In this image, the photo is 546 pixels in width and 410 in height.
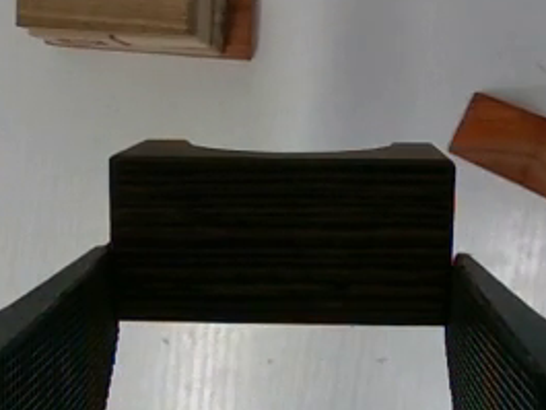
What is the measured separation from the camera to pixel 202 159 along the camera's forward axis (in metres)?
0.138

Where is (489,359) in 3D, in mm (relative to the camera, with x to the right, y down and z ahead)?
(29, 21, 107)

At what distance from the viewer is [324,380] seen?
37.1 cm

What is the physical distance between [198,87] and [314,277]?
23.4 centimetres

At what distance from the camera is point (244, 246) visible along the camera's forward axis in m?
0.138

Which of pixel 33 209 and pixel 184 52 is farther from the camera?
pixel 33 209

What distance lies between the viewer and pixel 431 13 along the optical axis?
1.140 feet

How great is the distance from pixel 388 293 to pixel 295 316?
0.054 ft

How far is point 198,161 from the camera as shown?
137 mm

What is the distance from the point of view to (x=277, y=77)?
1.169ft

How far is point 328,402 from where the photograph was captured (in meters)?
0.372

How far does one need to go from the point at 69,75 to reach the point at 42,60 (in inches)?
0.54

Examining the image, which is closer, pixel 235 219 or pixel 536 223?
pixel 235 219

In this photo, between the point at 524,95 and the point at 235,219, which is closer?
the point at 235,219

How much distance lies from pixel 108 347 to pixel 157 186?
2.9 cm

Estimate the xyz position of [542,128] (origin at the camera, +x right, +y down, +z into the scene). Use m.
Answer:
(0.110, -0.031, 0.323)

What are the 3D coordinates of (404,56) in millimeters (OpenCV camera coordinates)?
(58, -65, 351)

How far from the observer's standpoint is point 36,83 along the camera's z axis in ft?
1.199

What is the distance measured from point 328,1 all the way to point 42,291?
255 millimetres

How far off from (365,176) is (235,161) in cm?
2.2

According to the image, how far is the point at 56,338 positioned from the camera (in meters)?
0.114

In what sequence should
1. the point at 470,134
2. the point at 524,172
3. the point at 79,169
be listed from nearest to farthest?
the point at 524,172 → the point at 470,134 → the point at 79,169

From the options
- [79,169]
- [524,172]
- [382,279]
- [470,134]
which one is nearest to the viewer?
[382,279]
